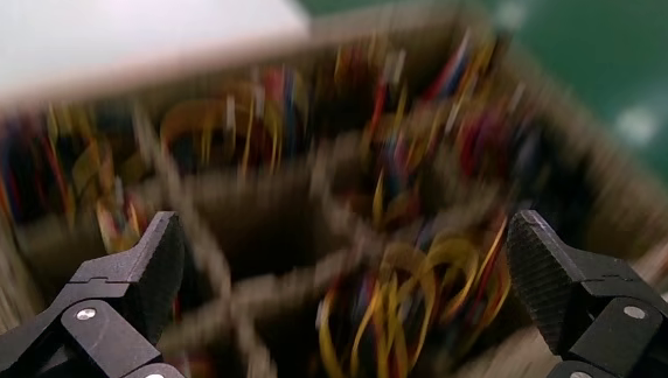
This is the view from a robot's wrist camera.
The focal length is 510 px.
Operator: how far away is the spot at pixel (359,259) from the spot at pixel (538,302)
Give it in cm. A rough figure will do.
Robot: Somewhere around 18 cm.
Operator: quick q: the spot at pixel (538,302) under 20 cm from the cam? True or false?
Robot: True.
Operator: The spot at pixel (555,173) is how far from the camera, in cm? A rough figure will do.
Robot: It's about 37 cm away.
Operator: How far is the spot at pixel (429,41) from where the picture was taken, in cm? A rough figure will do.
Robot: 44 cm, roughly.
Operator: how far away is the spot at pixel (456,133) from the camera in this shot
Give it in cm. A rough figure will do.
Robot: Maybe 36 cm.
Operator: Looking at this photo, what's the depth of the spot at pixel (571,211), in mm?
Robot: About 376 mm from the camera.
